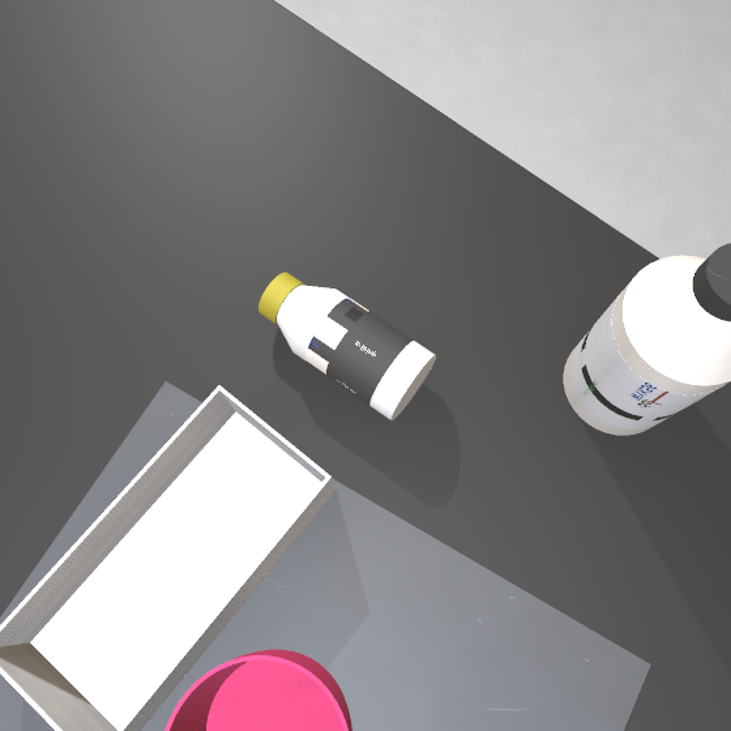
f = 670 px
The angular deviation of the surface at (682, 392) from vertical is 0 degrees.
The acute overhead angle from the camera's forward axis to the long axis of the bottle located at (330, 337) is 52 degrees.
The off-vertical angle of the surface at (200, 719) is 5 degrees.
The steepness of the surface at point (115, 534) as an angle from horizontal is 90 degrees.
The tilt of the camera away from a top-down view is 18 degrees.
